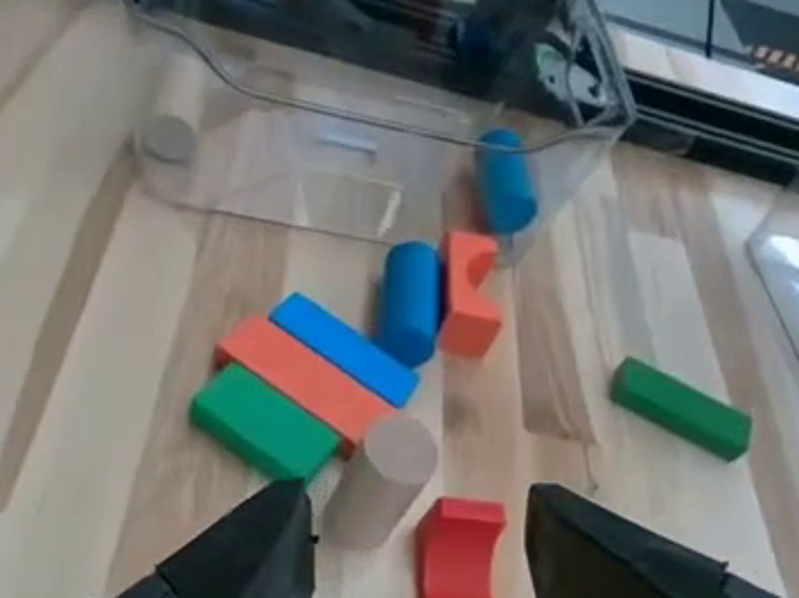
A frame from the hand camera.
the plain wood cylinder @ <389, 472> real width: 2.8 centimeters
the plain wood cylinder @ <389, 472> or the long green block @ <653, 393> in front: the plain wood cylinder
distance from the long green block @ <653, 393> to the plain wood cylinder @ <389, 472>: 19.2 centimeters
